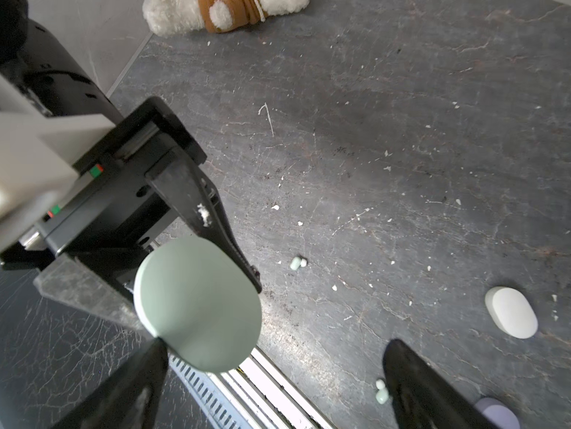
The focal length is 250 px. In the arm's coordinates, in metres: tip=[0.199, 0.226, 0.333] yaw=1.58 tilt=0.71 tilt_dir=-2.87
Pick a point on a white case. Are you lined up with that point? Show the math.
White case: at (511, 312)
Where the gripper would land, going straight down: (319, 285)
Offset right in the picture ≈ 0.250 m
Offset up in the picture ≈ -0.028 m
Picture right, in the arm's axes = (cos(yaw), sin(yaw)) = (cos(1.58), sin(1.58)) = (-0.009, 1.000)
Picture up, in the arm's axes = (-sin(yaw), cos(yaw)) = (-1.000, -0.009)
Move = offset right × picture right + offset up × picture up = 0.250 × (-0.009, 1.000) + (-0.028) × (-1.000, -0.009) = (0.026, 0.250) m
New position = tip + move = (0.199, 0.226) + (0.026, 0.250) = (0.225, 0.476) m
Distance to move = √(0.026² + 0.250²) = 0.251 m
Lined up (within 0.02 m)? 0.251 ≥ 0.02, so no
